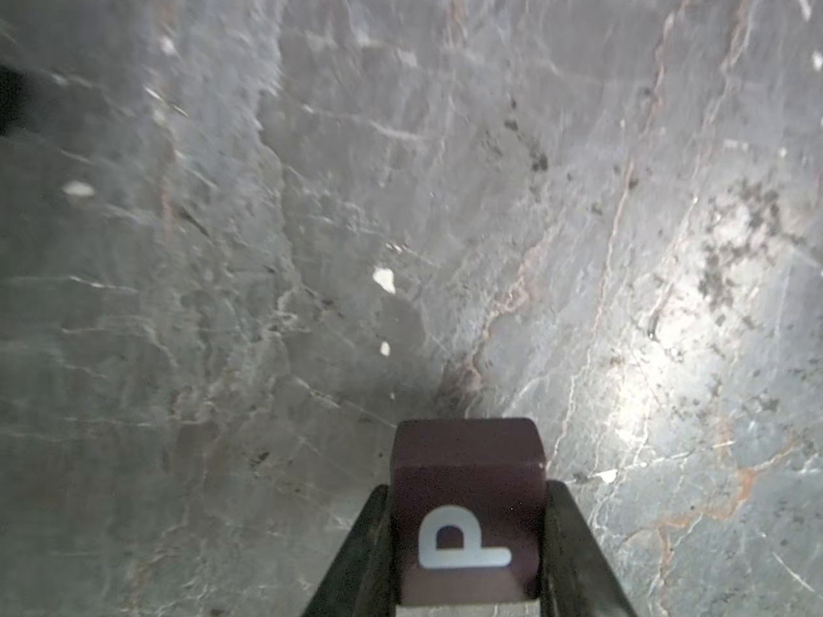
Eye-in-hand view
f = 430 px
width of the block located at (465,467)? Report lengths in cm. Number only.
2.9
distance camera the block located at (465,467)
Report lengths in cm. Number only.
8.1
